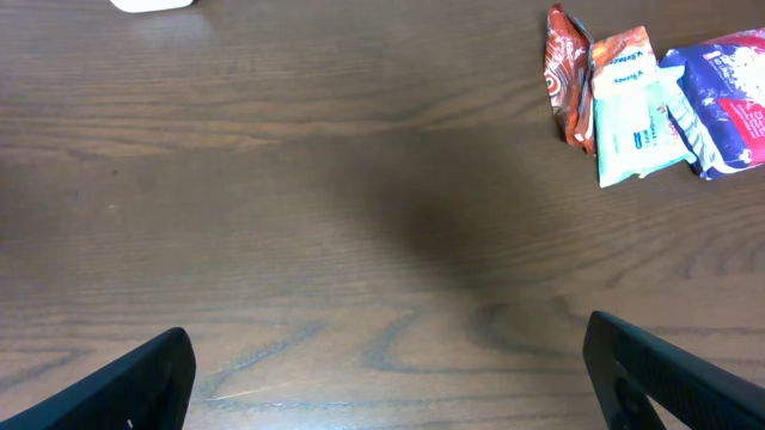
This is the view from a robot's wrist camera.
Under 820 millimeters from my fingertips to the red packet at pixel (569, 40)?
yes

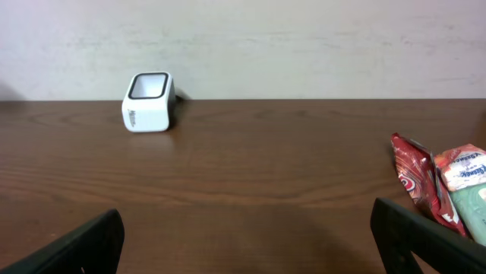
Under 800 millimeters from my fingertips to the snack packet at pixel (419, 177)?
yes

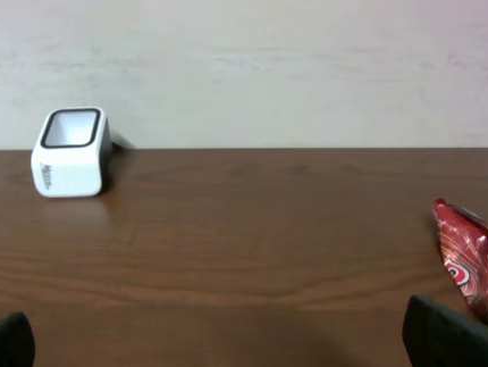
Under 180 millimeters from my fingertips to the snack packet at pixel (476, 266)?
no

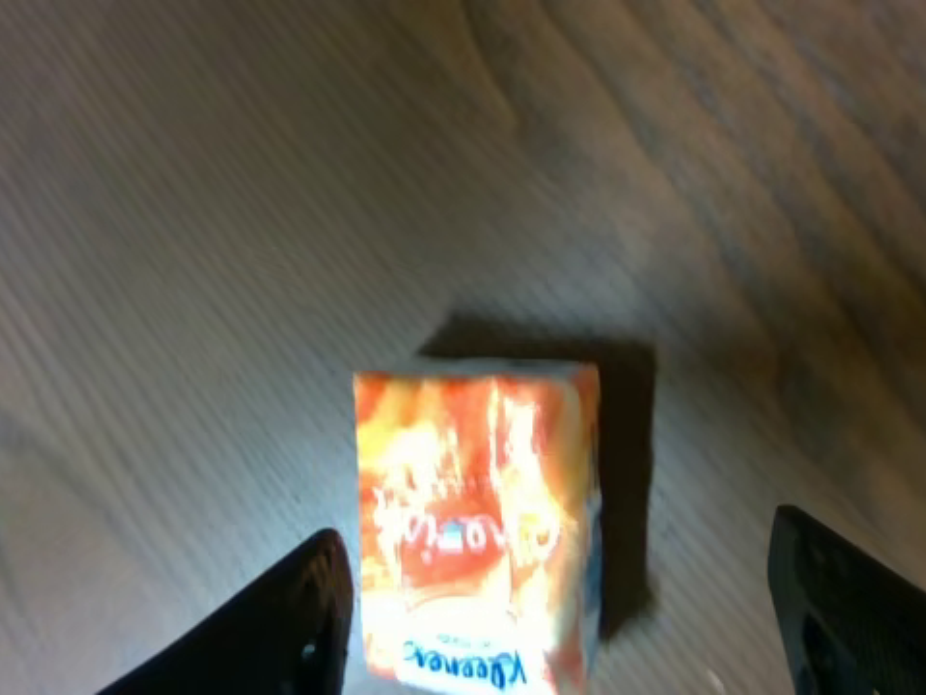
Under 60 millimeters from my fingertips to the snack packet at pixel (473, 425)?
yes

